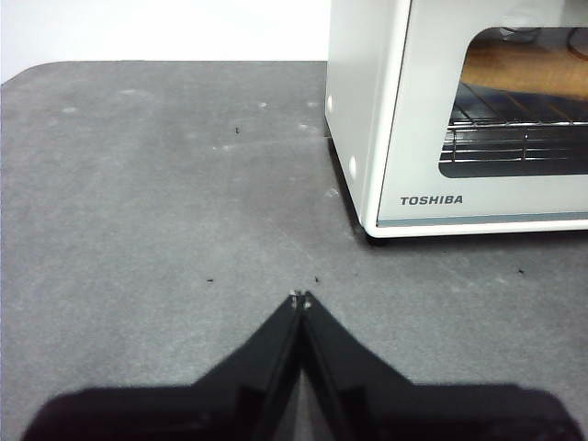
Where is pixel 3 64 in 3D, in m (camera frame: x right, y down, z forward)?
(-0.462, -0.242, 0.645)

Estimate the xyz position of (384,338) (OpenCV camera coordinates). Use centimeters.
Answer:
(4.9, 6.9, 24.3)

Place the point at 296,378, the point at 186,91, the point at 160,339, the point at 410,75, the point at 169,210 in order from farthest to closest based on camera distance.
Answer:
the point at 186,91, the point at 169,210, the point at 160,339, the point at 410,75, the point at 296,378

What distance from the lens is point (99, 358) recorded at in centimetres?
22.9

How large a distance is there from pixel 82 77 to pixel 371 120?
517 millimetres

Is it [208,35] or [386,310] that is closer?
[386,310]

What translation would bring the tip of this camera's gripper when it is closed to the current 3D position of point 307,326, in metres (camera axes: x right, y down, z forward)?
(0.002, 0.000, -0.028)

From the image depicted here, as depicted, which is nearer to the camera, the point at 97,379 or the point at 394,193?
the point at 97,379

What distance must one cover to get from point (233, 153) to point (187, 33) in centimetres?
33.2

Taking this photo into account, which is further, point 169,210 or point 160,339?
point 169,210

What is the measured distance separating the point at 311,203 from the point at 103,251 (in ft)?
0.537

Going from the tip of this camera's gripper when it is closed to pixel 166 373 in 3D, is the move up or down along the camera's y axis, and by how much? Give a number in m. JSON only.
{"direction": "down", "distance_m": 0.054}

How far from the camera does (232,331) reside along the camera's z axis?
0.245 metres

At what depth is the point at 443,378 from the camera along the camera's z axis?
0.223m

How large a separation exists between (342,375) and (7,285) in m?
0.273

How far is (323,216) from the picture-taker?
33.9cm

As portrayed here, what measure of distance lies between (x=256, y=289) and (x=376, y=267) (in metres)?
0.085

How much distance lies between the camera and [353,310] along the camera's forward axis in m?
0.260

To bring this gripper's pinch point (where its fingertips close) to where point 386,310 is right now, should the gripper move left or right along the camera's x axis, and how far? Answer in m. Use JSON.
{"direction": "right", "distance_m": 0.053}

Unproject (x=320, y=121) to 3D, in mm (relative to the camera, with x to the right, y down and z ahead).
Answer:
(22, -116, 486)

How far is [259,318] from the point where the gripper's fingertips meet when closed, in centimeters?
12.8

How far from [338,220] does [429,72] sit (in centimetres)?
14.5

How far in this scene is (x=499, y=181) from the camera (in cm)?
26.0

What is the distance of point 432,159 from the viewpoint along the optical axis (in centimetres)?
24.8

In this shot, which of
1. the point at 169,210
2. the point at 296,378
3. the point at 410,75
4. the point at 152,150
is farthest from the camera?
the point at 152,150

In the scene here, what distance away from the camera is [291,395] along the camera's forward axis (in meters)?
0.101

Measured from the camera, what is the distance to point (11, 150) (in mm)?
416
